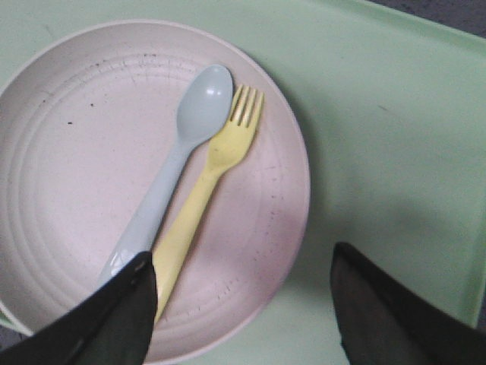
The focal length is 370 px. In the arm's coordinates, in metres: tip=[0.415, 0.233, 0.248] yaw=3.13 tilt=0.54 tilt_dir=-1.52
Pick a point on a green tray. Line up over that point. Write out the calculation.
Green tray: at (382, 84)
Going straight down, the gripper lands at: (257, 259)
Offset right in the image ≈ 0.090 m
Offset up in the image ≈ 0.117 m
Image right, in the arm's axes = (cos(yaw), sin(yaw)) = (cos(3.13), sin(3.13)) = (-1.000, 0.012)
Image up, in the arm's axes = (-sin(yaw), cos(yaw)) = (-0.012, -1.000)
Move = offset right · image right + offset up · image up = 0.090 · (-1.000, 0.012) + 0.117 · (-0.012, -1.000) = (-0.091, -0.116) m
Target = tip + move = (0.415, 0.233) + (-0.091, -0.116) = (0.324, 0.117) m
Distance to move = √((-0.091)² + (-0.116)²) = 0.147 m
Lined up before the move (within 0.02 m)? 0.147 ≥ 0.02, so no
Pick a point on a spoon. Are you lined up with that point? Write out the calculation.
Spoon: at (203, 110)
Going straight down, the gripper lands at: (257, 259)
Offset right in the image ≈ -0.033 m
Offset up in the image ≈ 0.097 m
Image right, in the arm's axes = (cos(yaw), sin(yaw)) = (cos(3.13), sin(3.13)) = (-1.000, 0.012)
Image up, in the arm's axes = (-sin(yaw), cos(yaw)) = (-0.012, -1.000)
Move = offset right · image right + offset up · image up = -0.033 · (-1.000, 0.012) + 0.097 · (-0.012, -1.000) = (0.032, -0.097) m
Target = tip + move = (0.415, 0.233) + (0.032, -0.097) = (0.447, 0.136) m
Distance to move = √(0.032² + (-0.097)²) = 0.102 m
Lined up (within 0.02 m)? 0.102 ≥ 0.02, so no
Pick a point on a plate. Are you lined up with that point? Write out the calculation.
Plate: at (88, 109)
Going straight down, the gripper lands at: (257, 259)
Offset right in the image ≈ -0.110 m
Offset up in the image ≈ 0.101 m
Image right, in the arm's axes = (cos(yaw), sin(yaw)) = (cos(3.13), sin(3.13)) = (-1.000, 0.012)
Image up, in the arm's axes = (-sin(yaw), cos(yaw)) = (-0.012, -1.000)
Move = offset right · image right + offset up · image up = -0.110 · (-1.000, 0.012) + 0.101 · (-0.012, -1.000) = (0.109, -0.102) m
Target = tip + move = (0.415, 0.233) + (0.109, -0.102) = (0.524, 0.131) m
Distance to move = √(0.109² + (-0.102)²) = 0.149 m
Lined up (within 0.02 m)? 0.149 ≥ 0.02, so no
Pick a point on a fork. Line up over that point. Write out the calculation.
Fork: at (230, 144)
Going straight down, the gripper lands at: (257, 259)
Offset right in the image ≈ -0.015 m
Offset up in the image ≈ 0.073 m
Image right, in the arm's axes = (cos(yaw), sin(yaw)) = (cos(3.13), sin(3.13)) = (-1.000, 0.012)
Image up, in the arm's axes = (-sin(yaw), cos(yaw)) = (-0.012, -1.000)
Move = offset right · image right + offset up · image up = -0.015 · (-1.000, 0.012) + 0.073 · (-0.012, -1.000) = (0.014, -0.073) m
Target = tip + move = (0.415, 0.233) + (0.014, -0.073) = (0.429, 0.160) m
Distance to move = √(0.014² + (-0.073)²) = 0.074 m
Lined up before the move (within 0.02 m)? 0.074 ≥ 0.02, so no
